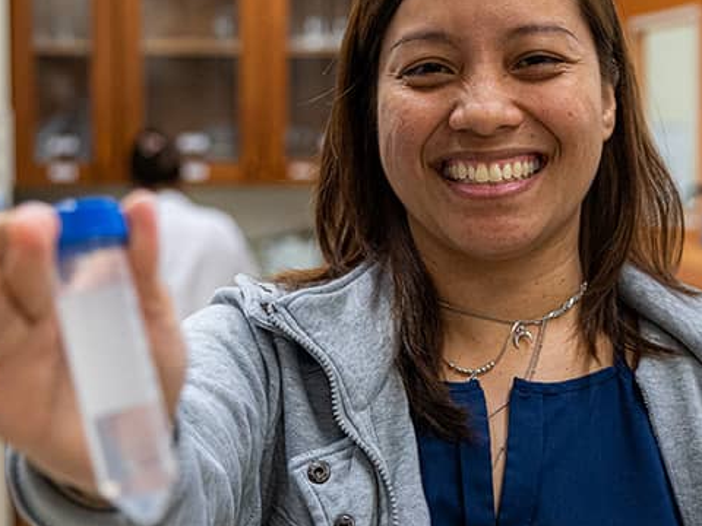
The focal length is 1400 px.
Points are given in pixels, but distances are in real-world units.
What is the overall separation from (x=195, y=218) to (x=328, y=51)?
117 cm

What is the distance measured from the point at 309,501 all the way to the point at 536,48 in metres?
0.42

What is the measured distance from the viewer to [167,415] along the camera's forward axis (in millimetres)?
835

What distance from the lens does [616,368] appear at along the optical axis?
127 cm

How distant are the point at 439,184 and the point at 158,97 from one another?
13.0ft

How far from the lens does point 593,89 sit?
1.23 metres

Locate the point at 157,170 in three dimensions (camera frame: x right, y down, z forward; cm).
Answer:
(-61, -29, 445)

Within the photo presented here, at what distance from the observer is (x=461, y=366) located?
1.27 m

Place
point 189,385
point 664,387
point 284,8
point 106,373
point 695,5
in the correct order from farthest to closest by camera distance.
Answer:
point 284,8 → point 695,5 → point 664,387 → point 189,385 → point 106,373

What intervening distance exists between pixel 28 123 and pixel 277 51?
2.98ft

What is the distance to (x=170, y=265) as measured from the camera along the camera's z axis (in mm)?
4112

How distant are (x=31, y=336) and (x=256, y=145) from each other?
4342mm

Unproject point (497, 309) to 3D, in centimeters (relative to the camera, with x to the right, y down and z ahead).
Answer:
(14, 4, 129)

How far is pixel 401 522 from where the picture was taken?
1.13 meters

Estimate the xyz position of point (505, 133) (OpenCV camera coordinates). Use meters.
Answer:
(0.13, -0.11, 1.18)

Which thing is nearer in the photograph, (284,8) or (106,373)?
(106,373)

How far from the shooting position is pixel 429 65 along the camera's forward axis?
1196 millimetres

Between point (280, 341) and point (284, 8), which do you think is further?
point (284, 8)

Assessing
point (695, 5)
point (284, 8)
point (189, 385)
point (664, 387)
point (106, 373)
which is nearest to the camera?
point (106, 373)

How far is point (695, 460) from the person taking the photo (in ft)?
3.94

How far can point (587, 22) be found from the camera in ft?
4.09

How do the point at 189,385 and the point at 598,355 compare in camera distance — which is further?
the point at 598,355

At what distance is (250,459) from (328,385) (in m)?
0.10
